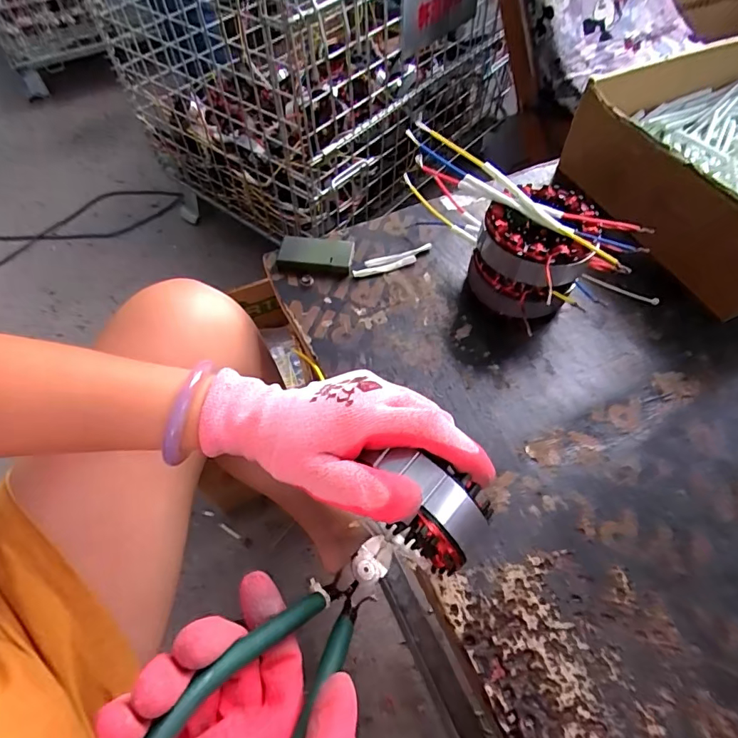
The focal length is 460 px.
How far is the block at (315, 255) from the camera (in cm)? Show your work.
Opposite edges: (277, 252), (353, 257)
Physical span ≈ 7.1 cm
Span in pixels = sqrt((353 - 277)^2 + (257 - 252)^2) = 76 px
Distance = focal length * physical span / span in pixels = 460 * 7.1 / 76 = 43.0 cm
